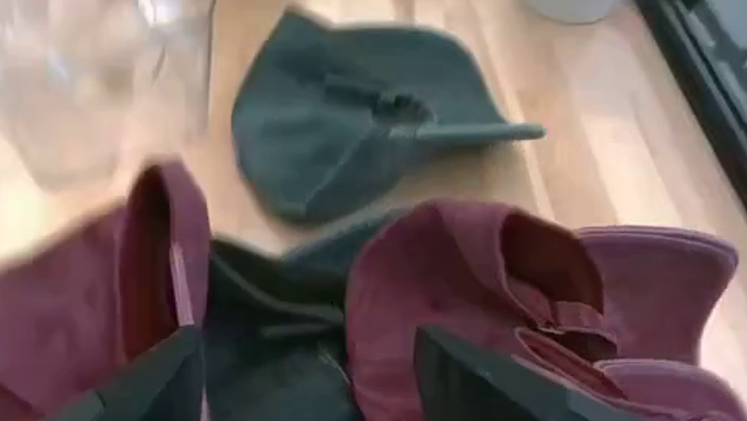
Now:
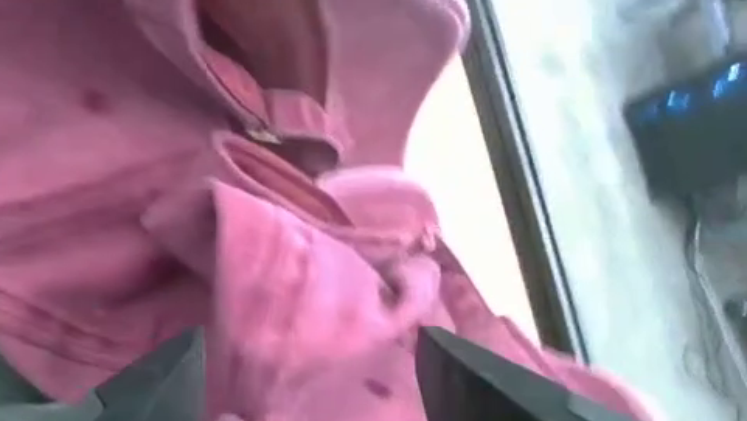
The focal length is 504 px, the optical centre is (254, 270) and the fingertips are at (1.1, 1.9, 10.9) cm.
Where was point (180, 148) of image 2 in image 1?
[491, 334]
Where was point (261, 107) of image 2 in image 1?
[548, 312]
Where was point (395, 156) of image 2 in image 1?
[686, 356]
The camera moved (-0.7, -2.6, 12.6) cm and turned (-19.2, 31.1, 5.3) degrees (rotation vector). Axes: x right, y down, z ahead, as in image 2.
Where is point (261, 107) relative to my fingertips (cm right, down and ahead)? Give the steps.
Same point in image 1: (548, 312)
Lens distortion: small
Corrected for the turn = (548, 312) rotated by (19.2, -31.1, -5.3) degrees = (244, 130)
Parallax in y = 130 - 107 = 23 px
Pixels from centre = 130 - 270 = -140 px
Depth = (focal length * move down - pixels from centre * move ahead) / parallax = (504 * (-2.6) - (-140) * 12.6) / 23 = (-1310.4 - (-1764)) / 23 = 453.6 / 23 = 19.7 cm
Right of the camera = (x - centre x) * depth / focal length = (261 - 254) * 19.7 / 504 = 0.3 cm
Down from the camera = (y - centre y) * depth / focal length = (107 - 270) * 19.7 / 504 = -6.4 cm
Offset = (right, down, depth) - fingertips = (0.3, -6.4, 19.7) - (1.1, 1.9, 10.9) = (-0.8, -8.3, 8.8) cm
Between the fingers? no
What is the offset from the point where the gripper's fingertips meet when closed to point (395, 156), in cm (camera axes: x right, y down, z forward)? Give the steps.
Same point in image 1: (686, 356)
Lens distortion: too large to triangulate
Estimated depth: about 24.4 cm
Right of the camera = (x - centre x) * depth / focal length = (395 - 254) * 24.4 / 504 = 6.8 cm
Down from the camera = (y - centre y) * depth / focal length = (156 - 270) * 24.4 / 504 = -5.5 cm
Offset = (right, down, depth) - fingertips = (6.8, -5.5, 24.4) - (1.1, 1.9, 10.9) = (5.7, -7.4, 13.5) cm
Between the fingers? no
